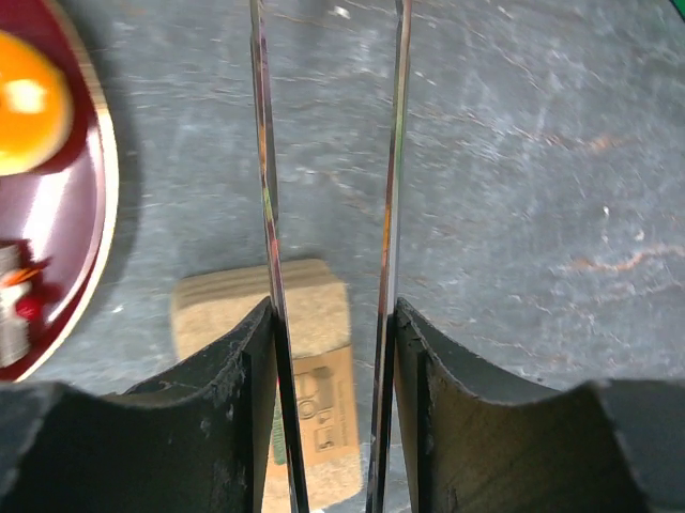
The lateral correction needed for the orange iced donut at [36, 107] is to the left.
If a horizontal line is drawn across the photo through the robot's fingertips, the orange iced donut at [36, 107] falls above it.
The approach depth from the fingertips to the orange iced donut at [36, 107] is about 10.4 cm.
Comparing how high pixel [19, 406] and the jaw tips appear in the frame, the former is lower.
